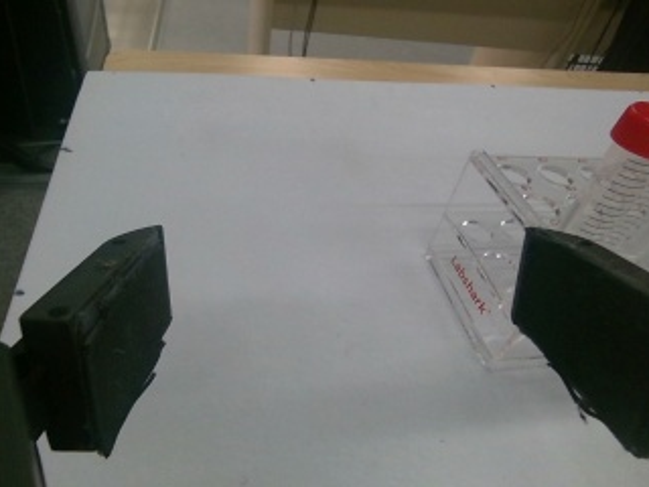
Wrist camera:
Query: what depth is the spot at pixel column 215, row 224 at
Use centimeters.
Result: Its depth is about 26.1 cm.
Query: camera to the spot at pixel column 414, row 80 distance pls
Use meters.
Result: That's 0.515 m.
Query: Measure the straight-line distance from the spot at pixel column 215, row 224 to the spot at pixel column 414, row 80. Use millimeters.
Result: ~353 mm
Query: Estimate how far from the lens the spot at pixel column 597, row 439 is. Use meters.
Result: The camera is 0.204 m from the spot at pixel column 597, row 439.
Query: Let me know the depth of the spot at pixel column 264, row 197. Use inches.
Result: About 11.3 in from the camera.
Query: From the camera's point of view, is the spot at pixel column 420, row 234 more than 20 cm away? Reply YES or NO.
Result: YES
